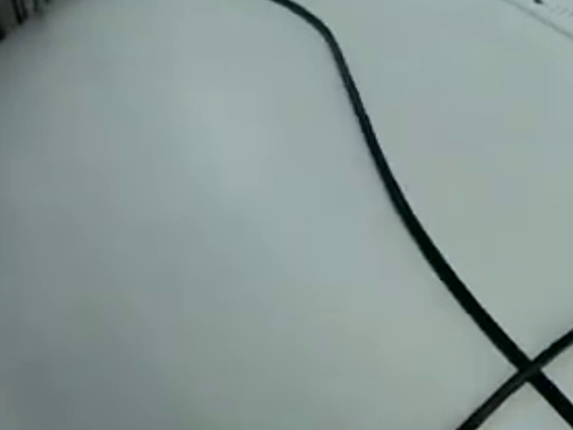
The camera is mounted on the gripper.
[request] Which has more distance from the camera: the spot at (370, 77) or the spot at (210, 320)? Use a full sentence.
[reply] Between the spot at (210, 320) and the spot at (370, 77), the one lying at greater depth is the spot at (370, 77).
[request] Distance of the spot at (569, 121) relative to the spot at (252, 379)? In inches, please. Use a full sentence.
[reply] Measured point to point, the spot at (252, 379) and the spot at (569, 121) are 11 inches apart.
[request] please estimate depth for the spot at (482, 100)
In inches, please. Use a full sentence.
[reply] Measured from the camera, the spot at (482, 100) is 11 inches away.
